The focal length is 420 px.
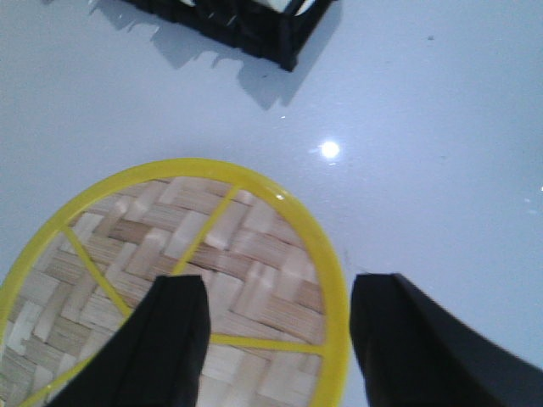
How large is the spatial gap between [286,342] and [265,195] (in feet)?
0.28

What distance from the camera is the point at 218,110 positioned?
17.52 inches

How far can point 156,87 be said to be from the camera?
464mm

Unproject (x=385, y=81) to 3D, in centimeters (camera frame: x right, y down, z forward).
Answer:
(12.0, -11.6, 43.4)

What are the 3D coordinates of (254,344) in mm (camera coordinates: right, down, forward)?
(-8, 80, 221)

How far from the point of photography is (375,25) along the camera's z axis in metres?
0.46

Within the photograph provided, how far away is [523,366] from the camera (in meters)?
0.07

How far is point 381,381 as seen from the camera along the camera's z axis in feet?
0.26

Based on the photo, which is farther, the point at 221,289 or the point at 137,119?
the point at 137,119

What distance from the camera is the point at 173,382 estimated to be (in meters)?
0.07

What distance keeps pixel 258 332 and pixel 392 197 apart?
21.9 centimetres

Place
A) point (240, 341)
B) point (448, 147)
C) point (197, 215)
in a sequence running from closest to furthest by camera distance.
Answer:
point (240, 341) < point (197, 215) < point (448, 147)

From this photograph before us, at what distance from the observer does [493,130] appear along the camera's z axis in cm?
40.3

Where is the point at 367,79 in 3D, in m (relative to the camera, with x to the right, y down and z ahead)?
(0.103, -0.119, 0.437)

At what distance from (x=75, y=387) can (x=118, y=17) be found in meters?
0.52

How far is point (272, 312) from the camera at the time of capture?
224mm

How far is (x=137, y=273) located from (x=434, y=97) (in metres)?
0.34

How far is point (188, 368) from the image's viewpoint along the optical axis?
8.5cm

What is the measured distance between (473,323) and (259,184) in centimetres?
22.6

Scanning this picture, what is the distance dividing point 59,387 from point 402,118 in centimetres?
35.9

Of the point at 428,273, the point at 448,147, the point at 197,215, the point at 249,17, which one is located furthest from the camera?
the point at 249,17

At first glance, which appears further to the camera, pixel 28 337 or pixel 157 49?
pixel 157 49

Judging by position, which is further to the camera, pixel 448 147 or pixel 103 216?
pixel 448 147
